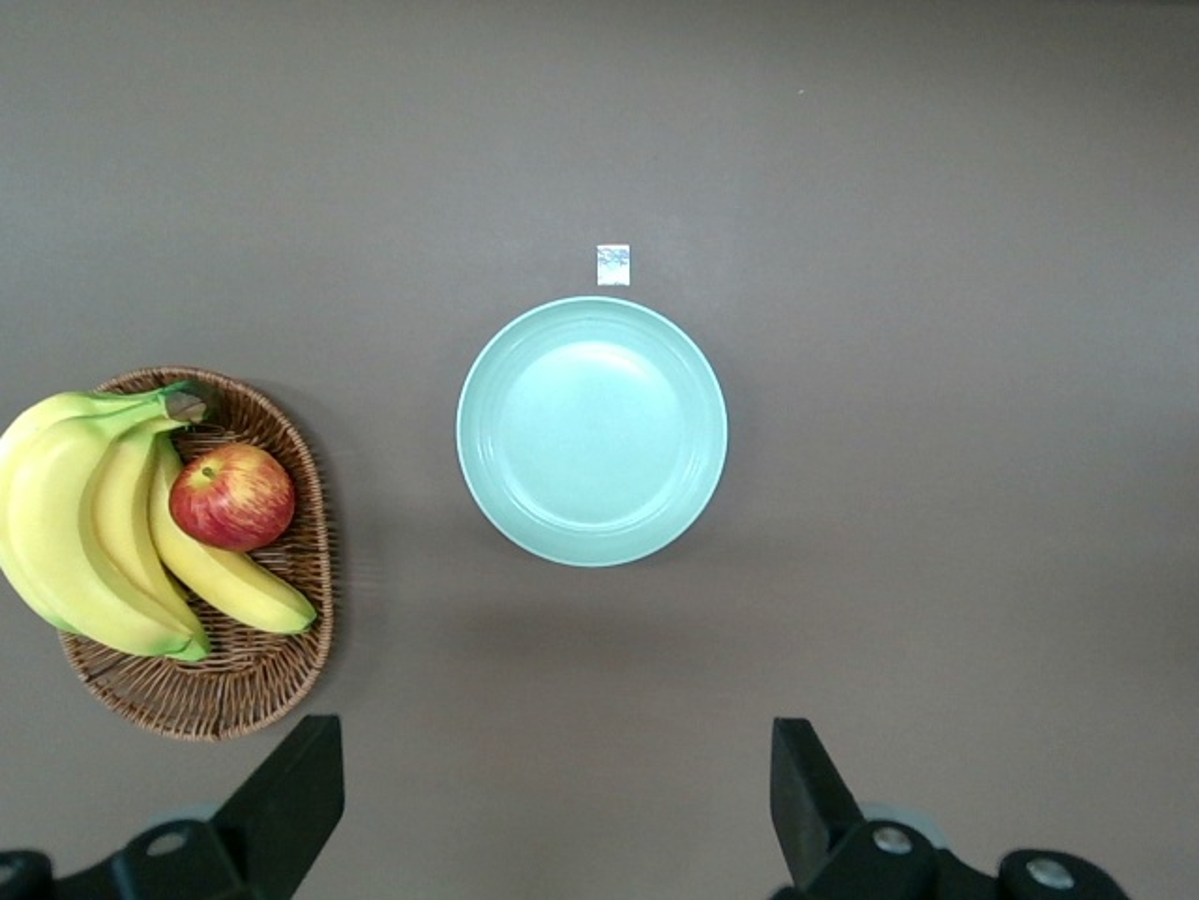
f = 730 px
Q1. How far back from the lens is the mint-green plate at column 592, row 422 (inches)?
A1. Around 21.6 inches.

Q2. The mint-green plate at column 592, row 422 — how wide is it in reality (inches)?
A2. Around 7.7 inches.

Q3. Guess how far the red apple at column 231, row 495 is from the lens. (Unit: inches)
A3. Around 19.1 inches.

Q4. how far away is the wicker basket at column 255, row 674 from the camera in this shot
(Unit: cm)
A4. Around 56.0 centimetres.

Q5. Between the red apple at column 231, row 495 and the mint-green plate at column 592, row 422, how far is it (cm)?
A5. Around 25.5 centimetres.

